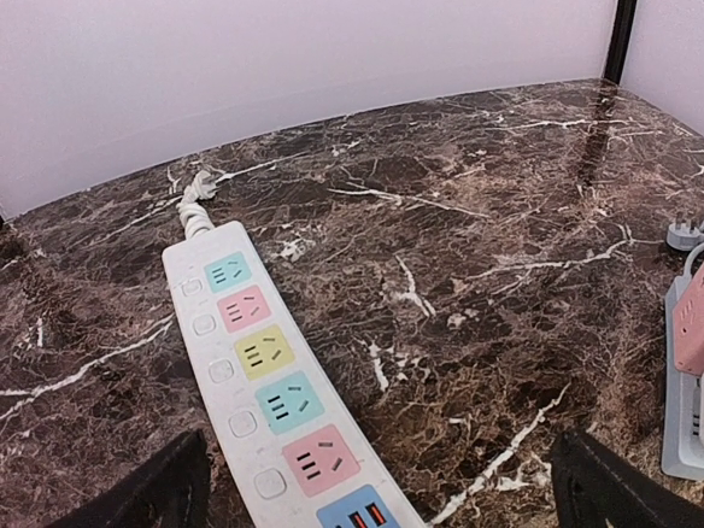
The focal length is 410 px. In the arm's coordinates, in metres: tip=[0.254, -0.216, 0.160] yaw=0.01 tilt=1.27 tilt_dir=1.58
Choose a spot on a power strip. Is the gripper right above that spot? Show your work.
Power strip: at (306, 470)
Where the gripper would land: below the image
Error right in the image ≈ -0.042 m
Error up in the image ≈ 0.033 m
Image right, in the arm's axes = (cos(yaw), sin(yaw)) = (cos(0.01), sin(0.01)) = (1.000, 0.010)
Image up, in the arm's axes = (-sin(yaw), cos(yaw)) = (-0.010, 1.000)
Move = error right · image right + error up · image up = -0.042 · (1.000, 0.010) + 0.033 · (-0.010, 1.000) = (-0.042, 0.033) m
Target = tip + move = (0.254, -0.216) + (-0.042, 0.033) = (0.212, -0.183) m
Length of the move = √((-0.042)² + 0.033²) = 0.053 m
Lined up (within 0.02 m)? 0.053 ≥ 0.02, so no
